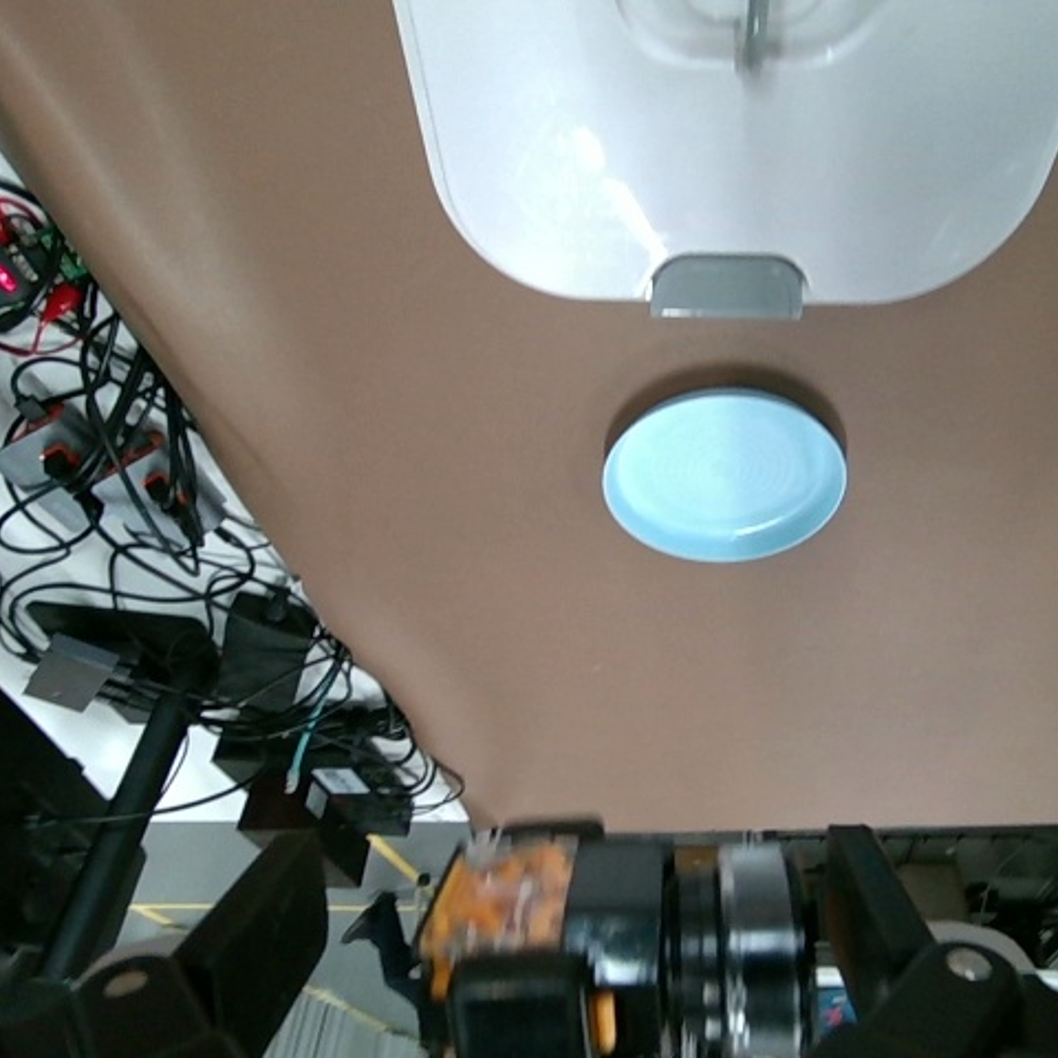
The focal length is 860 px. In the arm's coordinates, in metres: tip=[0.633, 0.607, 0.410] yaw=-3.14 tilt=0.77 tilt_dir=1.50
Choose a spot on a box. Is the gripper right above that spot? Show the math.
Box: pixel (587, 179)
Where the gripper would land: (644, 171)
Offset right in the image ≈ -0.022 m
Offset up in the image ≈ -0.004 m
Image right, in the arm's axes = (cos(yaw), sin(yaw)) = (cos(-3.14), sin(-3.14)) = (-1.000, -0.002)
Image up, in the arm's axes = (-sin(yaw), cos(yaw)) = (0.002, -1.000)
Move = offset right × image right + offset up × image up = -0.022 × (-1.000, -0.002) + (-0.004) × (0.002, -1.000) = (0.022, 0.004) m
Goal = tip + move = (0.633, 0.607) + (0.022, 0.004) = (0.655, 0.611) m
Distance to move = √(0.022² + 0.004²) = 0.022 m
Lined up (within 0.02 m)? 0.022 ≥ 0.02, so no
